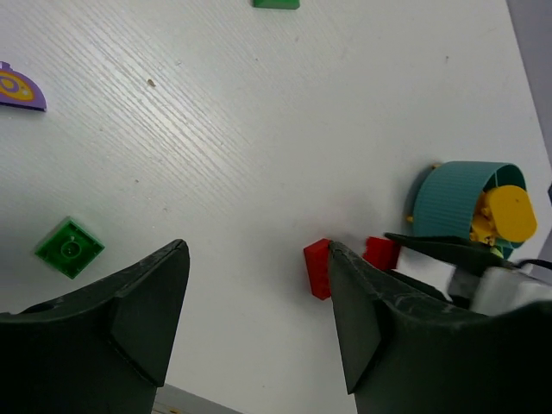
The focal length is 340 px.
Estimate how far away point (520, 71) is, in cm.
58.3
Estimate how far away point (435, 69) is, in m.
0.457
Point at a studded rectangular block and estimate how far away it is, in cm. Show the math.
Pixel: (70, 250)
Endpoints: (53, 266), (86, 232)
Size in pixels = sqrt((86 - 53)^2 + (266 - 232)^2) = 47 px
Actual size ≈ 3.2 cm
Depth = focal length * actual size / size in pixels = 340 * 3.2 / 47 = 23.1 cm
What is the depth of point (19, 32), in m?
0.221
